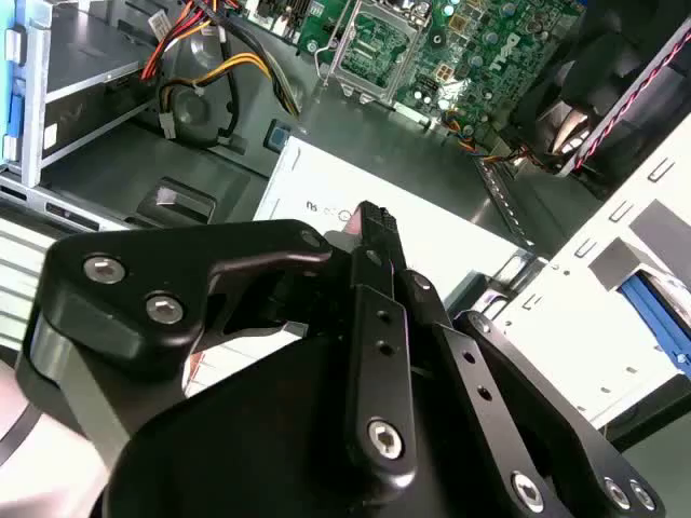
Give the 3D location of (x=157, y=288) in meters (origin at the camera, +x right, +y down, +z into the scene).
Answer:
(-0.032, 0.006, 0.074)

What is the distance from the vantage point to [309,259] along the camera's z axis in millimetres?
107

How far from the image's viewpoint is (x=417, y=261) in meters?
0.23

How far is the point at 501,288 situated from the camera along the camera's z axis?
0.744ft

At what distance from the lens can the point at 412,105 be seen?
1.034 ft

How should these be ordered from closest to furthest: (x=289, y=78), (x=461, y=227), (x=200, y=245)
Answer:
(x=200, y=245) < (x=461, y=227) < (x=289, y=78)

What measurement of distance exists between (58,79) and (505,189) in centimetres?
27.2

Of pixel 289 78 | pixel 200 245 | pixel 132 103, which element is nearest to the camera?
pixel 200 245

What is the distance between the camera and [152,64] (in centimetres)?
27.3

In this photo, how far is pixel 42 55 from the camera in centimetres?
17.7

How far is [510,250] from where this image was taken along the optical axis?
22.0 centimetres

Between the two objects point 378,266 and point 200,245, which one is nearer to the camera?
point 200,245

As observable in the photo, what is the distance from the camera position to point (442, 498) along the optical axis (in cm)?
6.9

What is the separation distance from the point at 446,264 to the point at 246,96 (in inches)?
8.29

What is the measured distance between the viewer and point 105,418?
6.5cm

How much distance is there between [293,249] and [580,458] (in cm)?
7.5

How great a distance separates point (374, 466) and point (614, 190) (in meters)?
0.18

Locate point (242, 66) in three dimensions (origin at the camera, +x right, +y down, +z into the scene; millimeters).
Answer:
(-76, -143, 318)

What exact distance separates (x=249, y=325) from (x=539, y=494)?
0.07 m

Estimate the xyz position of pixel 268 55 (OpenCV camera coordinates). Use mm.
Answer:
(-54, -142, 300)

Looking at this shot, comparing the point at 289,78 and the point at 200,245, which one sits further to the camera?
the point at 289,78

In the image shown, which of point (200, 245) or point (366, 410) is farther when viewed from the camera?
point (200, 245)

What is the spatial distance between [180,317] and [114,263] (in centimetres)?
1.6
